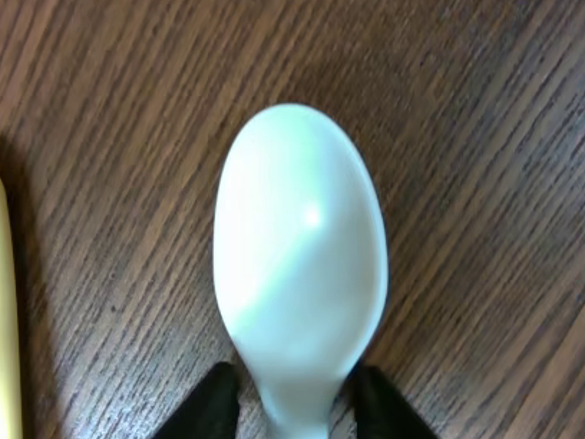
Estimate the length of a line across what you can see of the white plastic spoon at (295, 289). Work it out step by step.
Real span ~ 3.3 cm
Edges: (215, 289), (386, 289)
Apparent span = 386 - 215 = 171 px
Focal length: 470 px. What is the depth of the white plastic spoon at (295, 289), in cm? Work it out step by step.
Depth = focal length * real span / apparent span = 470 * 3.3 / 171 = 9.1 cm
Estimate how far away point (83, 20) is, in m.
0.098
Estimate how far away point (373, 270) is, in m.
0.088
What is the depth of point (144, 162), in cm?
10.0
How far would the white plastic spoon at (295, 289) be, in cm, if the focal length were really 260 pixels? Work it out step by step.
Depth = focal length * real span / apparent span = 260 * 3.3 / 171 = 5.0 cm
